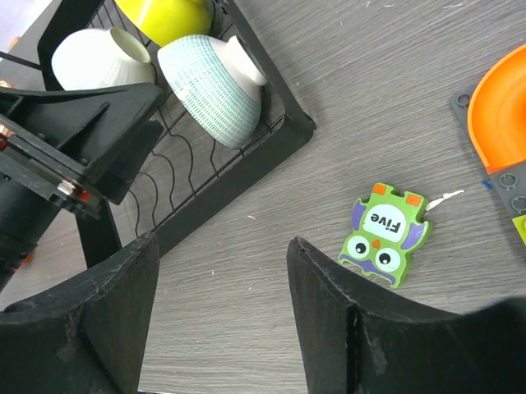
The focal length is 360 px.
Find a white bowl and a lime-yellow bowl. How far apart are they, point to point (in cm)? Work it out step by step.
White bowl: pixel (101, 57), depth ≈ 36.8 cm
Lime-yellow bowl: pixel (168, 20), depth ≈ 33.6 cm
Gap in the image plane ≈ 7.9 cm
Depth gap = 36.8 − 33.6 = 3.2 cm
Straight-line distance = √(gap in the image plane² + depth gap²) = √(7.9² + 3.2²) = 8.5 cm
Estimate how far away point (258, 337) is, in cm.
34.3
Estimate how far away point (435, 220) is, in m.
0.260
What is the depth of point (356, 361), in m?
0.071
